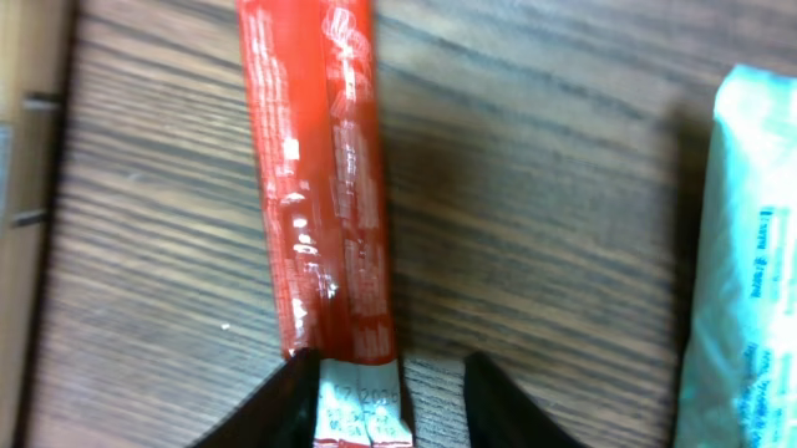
Prompt: Please say whether the pasta package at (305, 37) appears left or right of the teal packet in the photo.
1. right
2. left
Response: 2

Prompt: Quick one: down or up in the image to get the gripper clear of the pasta package?
1. up
2. down
Response: 2

Prompt: Is the pasta package located up or down from the teal packet, as seen in the picture?
1. up
2. down
Response: 1

